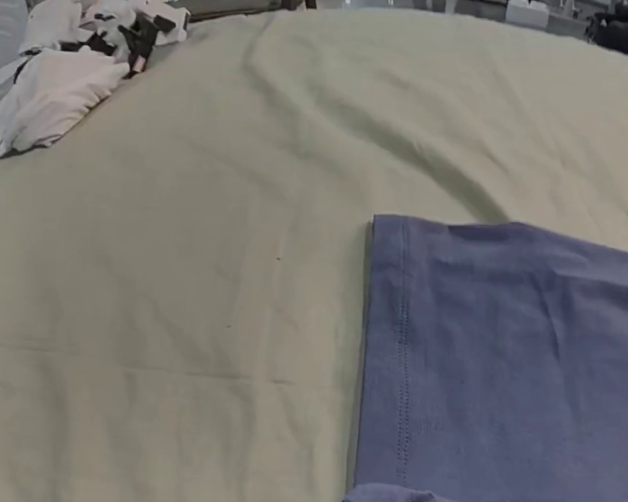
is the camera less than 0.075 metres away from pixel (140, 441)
no
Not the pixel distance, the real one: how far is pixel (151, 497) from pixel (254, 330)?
about 0.093 metres
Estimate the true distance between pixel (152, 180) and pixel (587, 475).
about 0.341 metres
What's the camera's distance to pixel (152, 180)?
about 0.311 metres
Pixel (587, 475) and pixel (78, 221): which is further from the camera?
pixel (78, 221)
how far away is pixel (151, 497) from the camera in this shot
about 0.141 metres
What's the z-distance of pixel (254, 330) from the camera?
about 0.196 metres
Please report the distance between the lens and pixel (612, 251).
about 0.209 metres
